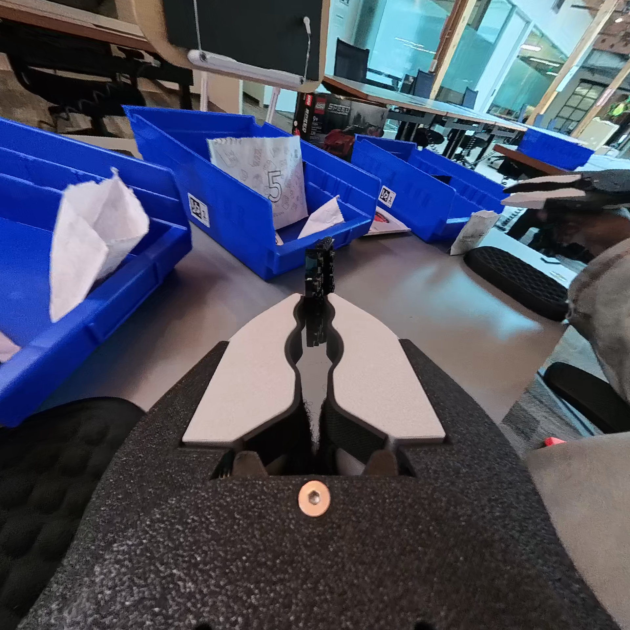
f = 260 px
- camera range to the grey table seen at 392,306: 35 centimeters
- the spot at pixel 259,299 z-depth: 30 centimeters
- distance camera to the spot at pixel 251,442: 6 centimeters
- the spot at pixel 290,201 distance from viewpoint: 40 centimeters
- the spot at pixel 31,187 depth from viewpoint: 26 centimeters
